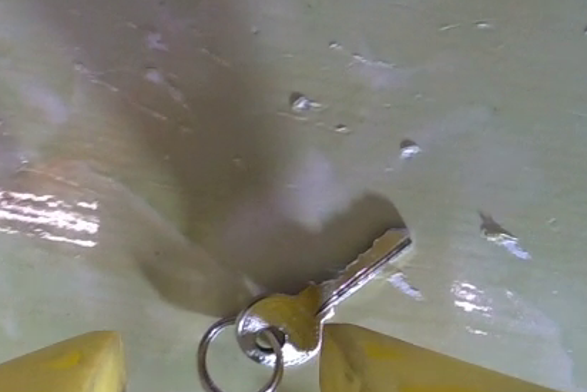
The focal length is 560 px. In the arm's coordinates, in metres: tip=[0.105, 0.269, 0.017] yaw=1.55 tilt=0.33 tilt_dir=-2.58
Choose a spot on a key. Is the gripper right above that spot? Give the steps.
Key: pixel (325, 298)
Where the gripper would land: (228, 336)
Offset right in the image ≈ 0.018 m
Offset up in the image ≈ 0.008 m
Image right, in the arm's axes = (cos(yaw), sin(yaw)) = (cos(1.55), sin(1.55)) = (0.021, 1.000)
Image up, in the arm's axes = (-sin(yaw), cos(yaw)) = (-1.000, 0.021)
Move = offset right · image right + offset up · image up = 0.018 · (0.021, 1.000) + 0.008 · (-1.000, 0.021) = (-0.008, 0.018) m
Target = tip + move = (0.105, 0.269) + (-0.008, 0.018) = (0.097, 0.287) m
Length of the move = √((-0.008)² + 0.018²) = 0.01970 m
Lined up (within 0.02 m)? 0.01970 < 0.02, so yes
